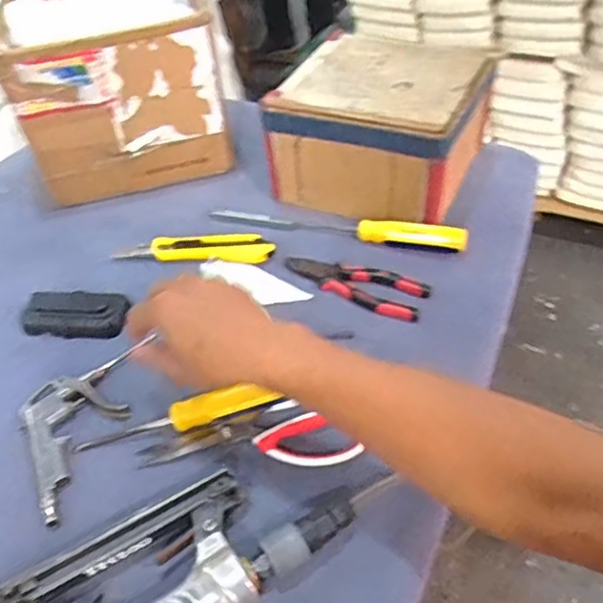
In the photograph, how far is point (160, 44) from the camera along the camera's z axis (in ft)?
2.21

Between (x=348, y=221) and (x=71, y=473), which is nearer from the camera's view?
(x=71, y=473)

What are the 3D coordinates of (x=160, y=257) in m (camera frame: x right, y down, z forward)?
(-0.158, -0.050, 0.671)

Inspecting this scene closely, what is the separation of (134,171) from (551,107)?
1274mm

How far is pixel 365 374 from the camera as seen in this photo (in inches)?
15.26

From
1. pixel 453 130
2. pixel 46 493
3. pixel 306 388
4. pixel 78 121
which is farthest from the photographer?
pixel 78 121

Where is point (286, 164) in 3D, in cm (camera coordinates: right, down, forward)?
(-1.7, -16.1, 70.2)

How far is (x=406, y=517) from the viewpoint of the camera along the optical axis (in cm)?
45.6

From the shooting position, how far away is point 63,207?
76.3 cm

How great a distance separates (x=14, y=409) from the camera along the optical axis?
0.53 meters

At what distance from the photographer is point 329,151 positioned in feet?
2.17

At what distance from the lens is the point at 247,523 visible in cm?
45.4

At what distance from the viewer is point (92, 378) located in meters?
0.55

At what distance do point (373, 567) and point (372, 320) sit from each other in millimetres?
243

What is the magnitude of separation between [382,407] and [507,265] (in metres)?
0.33

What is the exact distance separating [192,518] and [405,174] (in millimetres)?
404

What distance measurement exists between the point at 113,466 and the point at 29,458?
0.07 metres

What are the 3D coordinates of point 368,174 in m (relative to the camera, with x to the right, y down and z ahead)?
(0.074, -0.141, 0.663)

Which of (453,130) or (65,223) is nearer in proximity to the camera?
(453,130)

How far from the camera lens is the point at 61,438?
1.654 feet

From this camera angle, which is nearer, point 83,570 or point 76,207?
point 83,570

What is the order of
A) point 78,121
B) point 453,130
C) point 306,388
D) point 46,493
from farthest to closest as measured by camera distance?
point 78,121 > point 453,130 > point 46,493 > point 306,388

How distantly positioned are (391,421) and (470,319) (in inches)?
10.43
